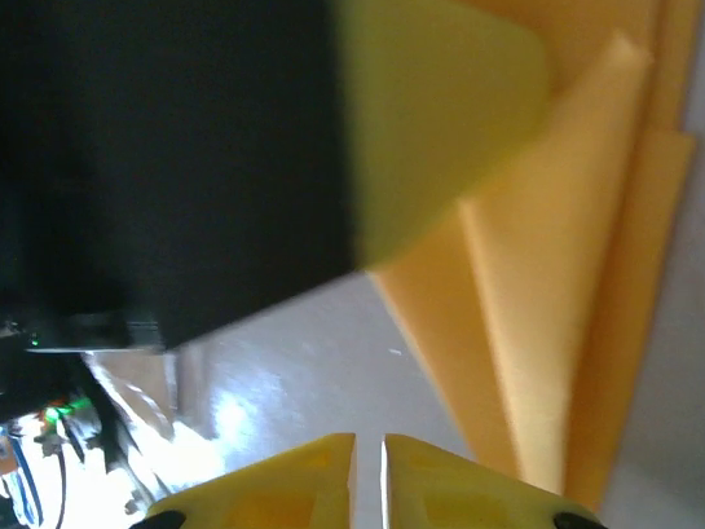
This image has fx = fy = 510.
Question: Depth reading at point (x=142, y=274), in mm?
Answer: 63

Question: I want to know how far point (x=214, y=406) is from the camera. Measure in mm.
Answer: 216

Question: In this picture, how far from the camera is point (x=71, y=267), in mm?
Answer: 76

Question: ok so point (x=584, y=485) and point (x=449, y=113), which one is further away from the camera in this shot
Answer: point (x=584, y=485)

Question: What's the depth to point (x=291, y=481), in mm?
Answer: 71

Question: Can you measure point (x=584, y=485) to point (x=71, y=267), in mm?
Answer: 100

